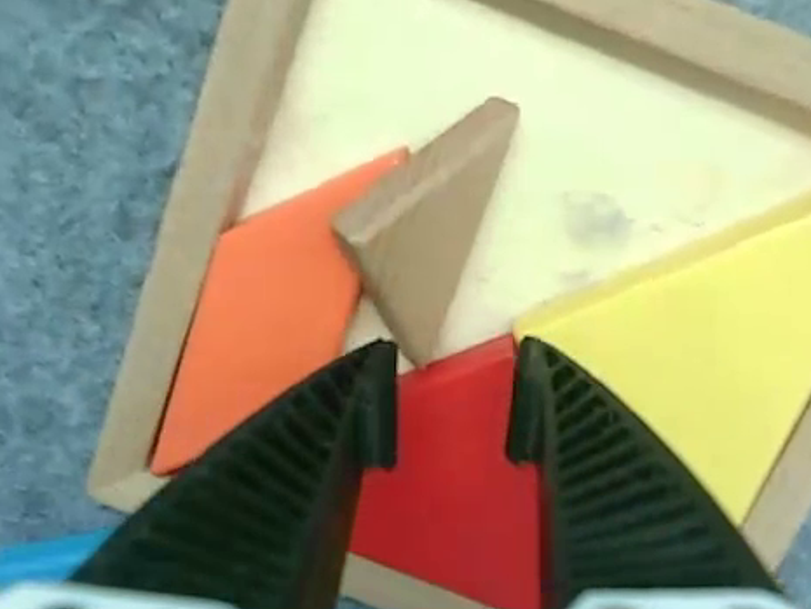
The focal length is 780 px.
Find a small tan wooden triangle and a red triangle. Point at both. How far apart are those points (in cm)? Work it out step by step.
Small tan wooden triangle: at (429, 225), depth: about 12.2 cm
Red triangle: at (456, 480), depth: about 13.7 cm
Difference across the image: about 4.5 cm
Depth difference = 13.7 - 12.2 = 1.5 cm
Total distance = sqrt(difference across the image^2 + depth difference^2) = sqrt(4.5^2 + 1.5^2) = 4.7 cm
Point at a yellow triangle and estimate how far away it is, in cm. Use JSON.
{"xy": [743, 341], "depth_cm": 12.7}
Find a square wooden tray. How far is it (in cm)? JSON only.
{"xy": [604, 14], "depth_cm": 11.7}
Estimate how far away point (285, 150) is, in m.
0.13
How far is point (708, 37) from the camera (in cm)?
11.7
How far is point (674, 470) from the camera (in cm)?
9.5
